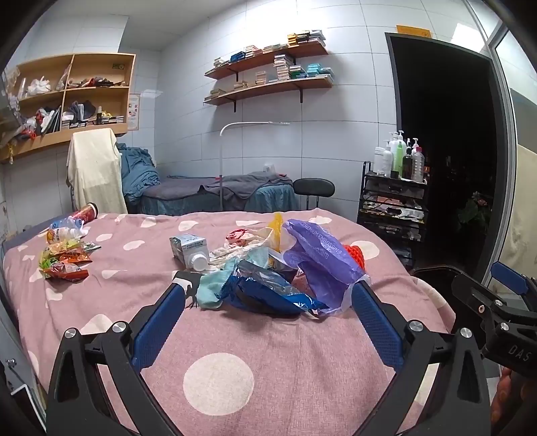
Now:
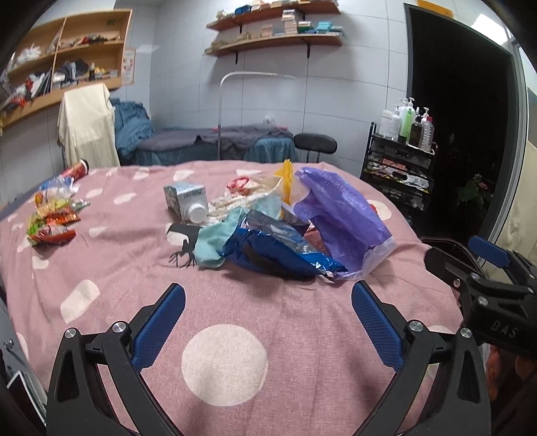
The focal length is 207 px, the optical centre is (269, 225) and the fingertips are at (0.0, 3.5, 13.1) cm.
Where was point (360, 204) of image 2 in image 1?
[336, 249]
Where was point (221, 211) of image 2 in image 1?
[220, 261]
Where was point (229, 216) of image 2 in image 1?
[226, 265]
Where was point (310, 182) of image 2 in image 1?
[295, 232]
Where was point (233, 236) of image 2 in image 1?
[228, 282]
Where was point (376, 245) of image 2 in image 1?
[350, 284]
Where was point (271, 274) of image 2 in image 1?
[261, 313]
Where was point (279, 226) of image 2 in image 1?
[266, 273]
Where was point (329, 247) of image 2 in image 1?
[313, 288]
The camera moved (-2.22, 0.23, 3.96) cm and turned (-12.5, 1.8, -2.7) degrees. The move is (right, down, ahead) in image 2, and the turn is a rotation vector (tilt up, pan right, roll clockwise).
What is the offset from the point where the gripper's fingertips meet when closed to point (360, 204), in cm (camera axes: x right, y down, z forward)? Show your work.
In image 1: (336, 249)
Lens distortion: too large to triangulate
Estimated depth ≈ 19.7 cm
Right of the camera ≈ 9.4 cm
Down from the camera ≈ -2.1 cm
Offset = (right, down, depth) − fingertips = (9.4, -2.1, 19.7) − (0.0, 3.5, 13.1) = (9.4, -5.6, 6.6) cm
Between the fingers? no
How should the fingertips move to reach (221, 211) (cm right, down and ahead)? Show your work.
In image 1: (220, 261)
Lens distortion: small
Corrected for the turn = (220, 261) rotated by (12.5, -1.8, 2.7) degrees = (213, 213)
Shift in x = 213 − 221 = -8 px, too small to triangulate
Estimated depth ≈ 31.7 cm
Right of the camera ≈ -7.6 cm
Down from the camera ≈ -2.1 cm
Offset = (right, down, depth) − fingertips = (-7.6, -2.1, 31.7) − (0.0, 3.5, 13.1) = (-7.6, -5.6, 18.6) cm
Between the fingers? no
